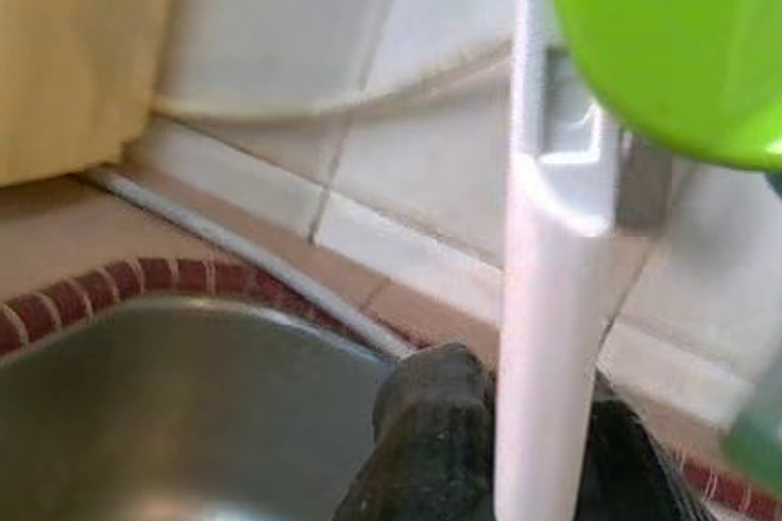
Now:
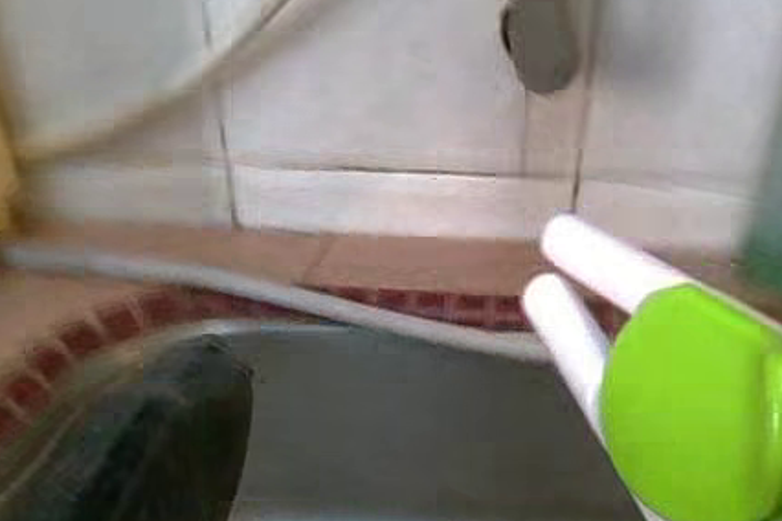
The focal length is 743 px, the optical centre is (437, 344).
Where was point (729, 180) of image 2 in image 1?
[740, 364]
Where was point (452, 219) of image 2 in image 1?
[497, 308]
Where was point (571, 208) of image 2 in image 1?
[600, 338]
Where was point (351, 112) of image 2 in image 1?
[451, 187]
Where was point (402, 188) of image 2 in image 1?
[466, 265]
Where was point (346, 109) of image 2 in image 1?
[448, 182]
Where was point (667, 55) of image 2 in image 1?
[724, 245]
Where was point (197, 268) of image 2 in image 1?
[272, 260]
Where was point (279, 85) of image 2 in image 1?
[402, 141]
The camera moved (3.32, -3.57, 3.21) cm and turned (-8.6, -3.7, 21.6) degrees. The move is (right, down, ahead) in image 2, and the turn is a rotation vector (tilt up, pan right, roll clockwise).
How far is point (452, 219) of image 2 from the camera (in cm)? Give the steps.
Same point in image 1: (497, 308)
Lens distortion: small
Corrected for the turn = (497, 308) rotated by (8.6, 3.7, -21.6) degrees = (507, 167)
Disparity in x = 507 - 452 = 55 px
Pixels from centre = 507 - 437 = 70 px
Depth = (focal length * move right - pixels from centre * move ahead) / disparity = (743 * 3.32 - 70 * 3.21) / 55 = (2466.76 - 224.7) / 55 = 2242.06 / 55 = 40.8 cm
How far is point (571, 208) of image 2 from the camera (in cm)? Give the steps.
Same point in image 1: (600, 338)
Lens distortion: small
Corrected for the turn = (600, 338) rotated by (8.6, 3.7, -21.6) degrees = (618, 156)
Disparity in y = 156 - 208 = -52 px
Pixels from centre = 156 - 344 = -188 px
Depth = (focal length * move down - pixels from centre * move ahead) / disparity = (743 * (-3.57) - (-188) * 3.21) / (-52) = (-2652.51 - (-603.48)) / (-52) = -2049.03 / (-52) = 39.4 cm
